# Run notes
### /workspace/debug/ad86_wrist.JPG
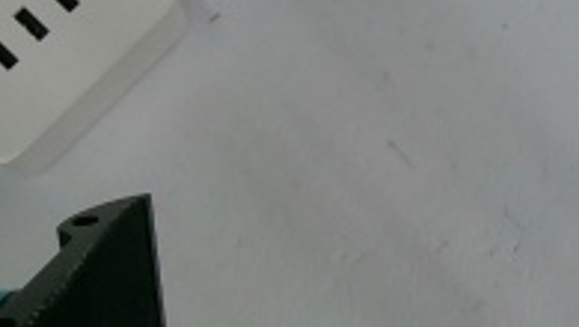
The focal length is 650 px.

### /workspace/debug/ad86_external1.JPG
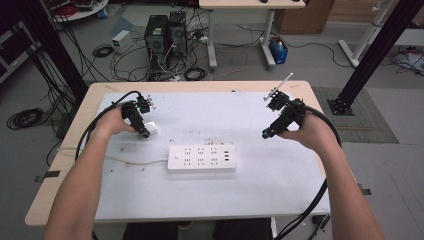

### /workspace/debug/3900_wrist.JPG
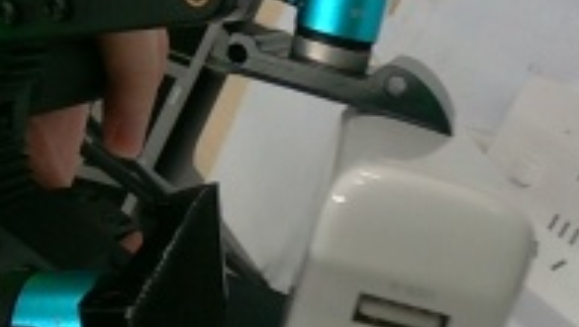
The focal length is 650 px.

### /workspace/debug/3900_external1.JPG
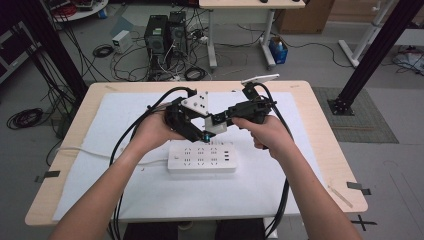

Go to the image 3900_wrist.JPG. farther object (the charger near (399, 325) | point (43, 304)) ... point (43, 304)
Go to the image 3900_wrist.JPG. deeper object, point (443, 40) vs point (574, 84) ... point (443, 40)
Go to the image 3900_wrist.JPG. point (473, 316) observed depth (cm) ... 6.5
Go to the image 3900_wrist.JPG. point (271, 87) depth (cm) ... 55.7
